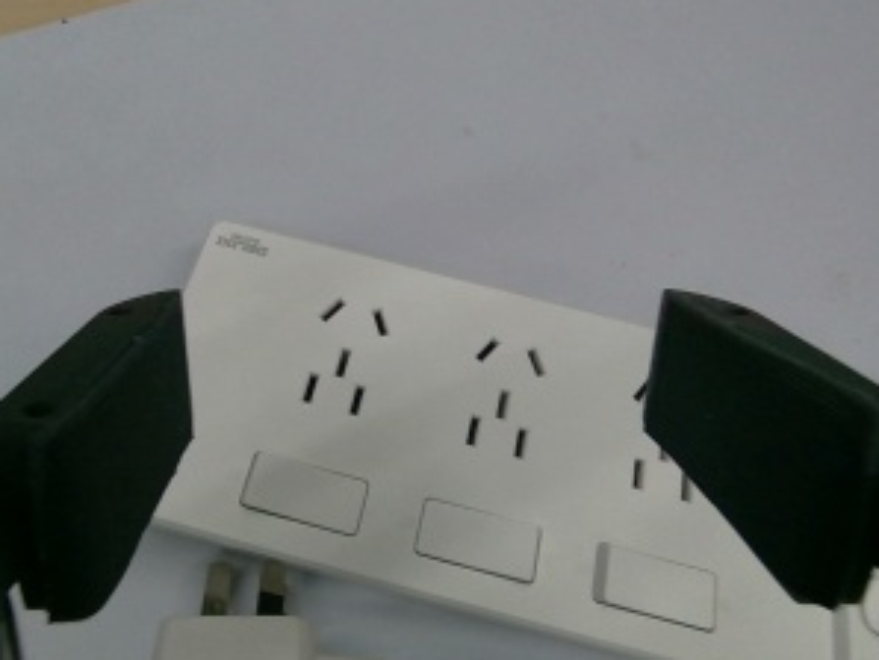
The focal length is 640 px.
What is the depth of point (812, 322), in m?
0.214
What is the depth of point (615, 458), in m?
0.167
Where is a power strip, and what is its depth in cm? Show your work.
Position in the image: (423, 458)
Edge pixels: (498, 616), (581, 312)
Apparent span = sqrt((581 - 498)^2 + (616 - 312)^2) = 315 px
Physical span ≈ 8.4 cm
Depth = focal length * physical span / apparent span = 640 * 8.4 / 315 = 17.1 cm
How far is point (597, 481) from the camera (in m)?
0.164
